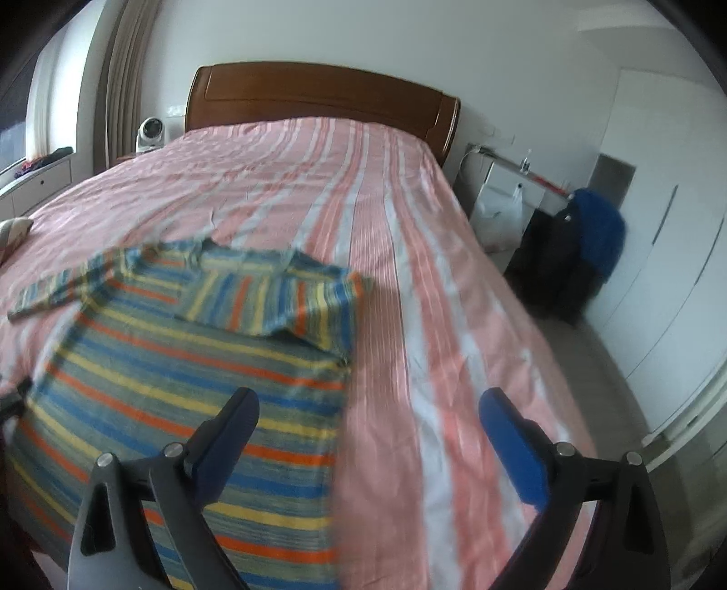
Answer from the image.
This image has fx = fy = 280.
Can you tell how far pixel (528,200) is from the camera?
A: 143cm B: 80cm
A
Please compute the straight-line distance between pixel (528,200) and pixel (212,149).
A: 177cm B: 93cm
A
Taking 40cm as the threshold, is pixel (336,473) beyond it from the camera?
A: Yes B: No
B
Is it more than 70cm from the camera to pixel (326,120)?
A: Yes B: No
A
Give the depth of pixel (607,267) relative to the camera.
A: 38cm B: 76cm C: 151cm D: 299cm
C
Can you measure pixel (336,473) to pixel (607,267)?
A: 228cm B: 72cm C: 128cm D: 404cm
A
